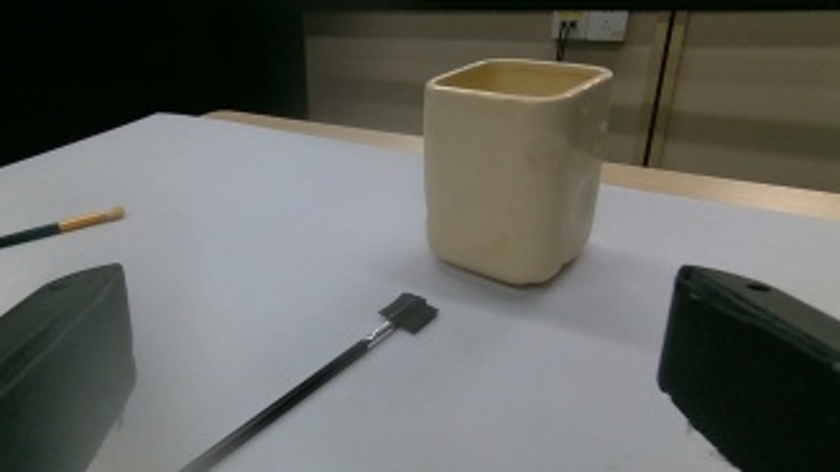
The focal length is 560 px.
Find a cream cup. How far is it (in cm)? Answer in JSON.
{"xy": [514, 172], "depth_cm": 28.0}
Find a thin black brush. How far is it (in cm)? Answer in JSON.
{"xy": [297, 396], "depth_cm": 25.4}
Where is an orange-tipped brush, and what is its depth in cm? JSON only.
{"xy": [11, 241], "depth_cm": 42.1}
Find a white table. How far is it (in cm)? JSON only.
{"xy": [601, 452], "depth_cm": 21.5}
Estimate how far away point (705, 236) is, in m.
0.353
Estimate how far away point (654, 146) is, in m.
1.434
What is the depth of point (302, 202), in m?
0.447
